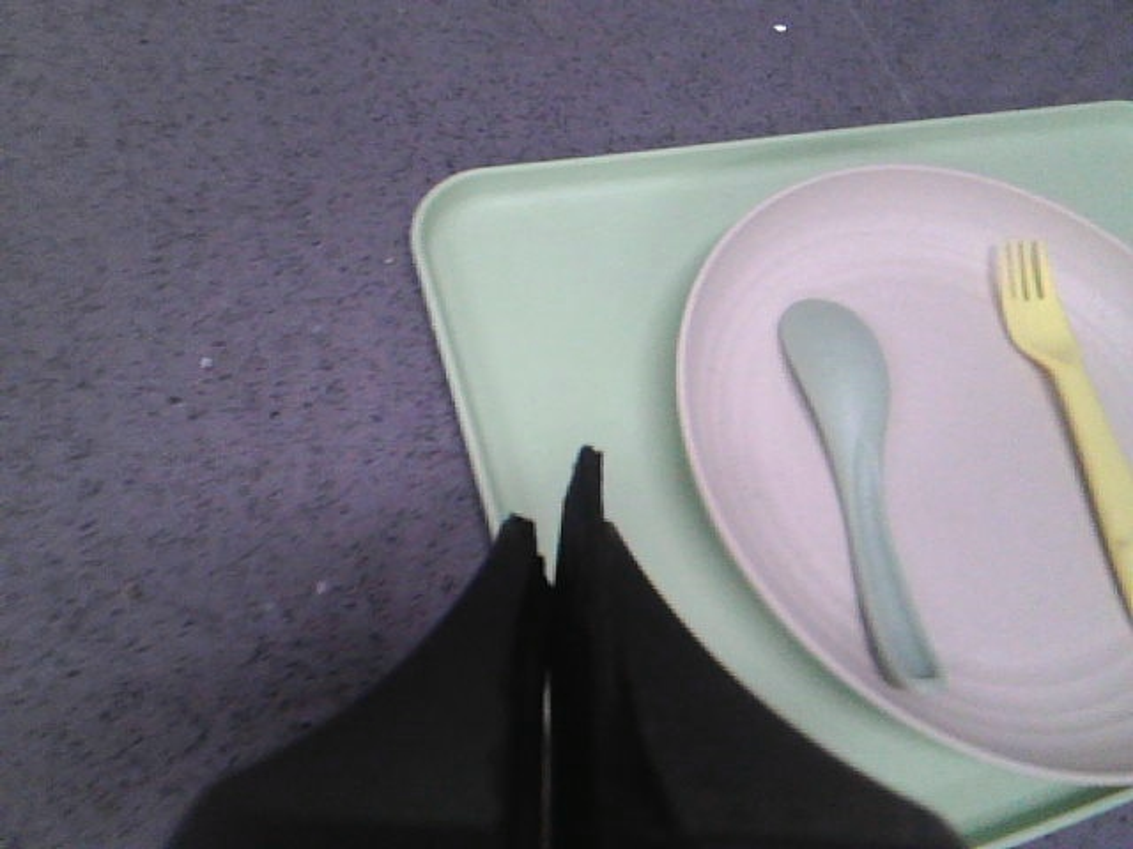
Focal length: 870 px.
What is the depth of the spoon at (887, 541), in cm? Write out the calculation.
Real span ≈ 13.5 cm
Opposite edges: (818, 300), (929, 684)
Apparent span = √((929 − 818)² + (684 − 300)²) = 400 px
Depth = focal length × real span / apparent span = 870 × 13.5 / 400 = 29.4 cm
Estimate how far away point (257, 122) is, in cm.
33.7
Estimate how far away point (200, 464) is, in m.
0.271
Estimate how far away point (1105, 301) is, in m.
0.348
